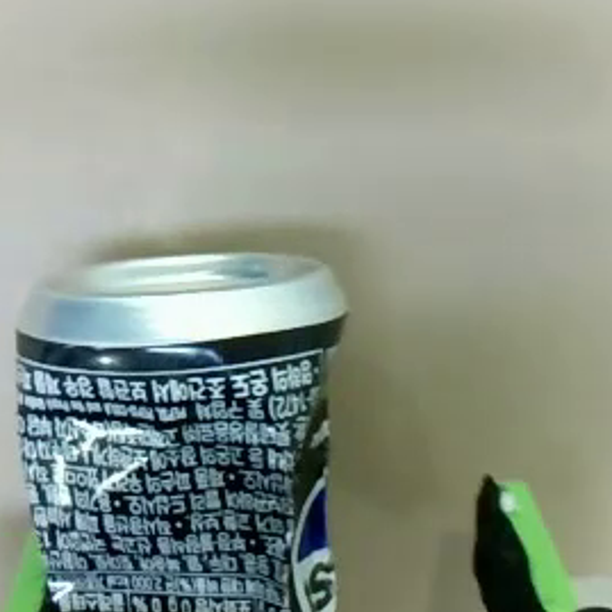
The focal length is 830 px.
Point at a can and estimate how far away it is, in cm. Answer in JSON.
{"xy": [171, 374], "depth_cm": 11.2}
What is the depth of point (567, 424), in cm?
16.2
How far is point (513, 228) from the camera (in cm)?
15.4
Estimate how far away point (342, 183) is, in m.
0.152
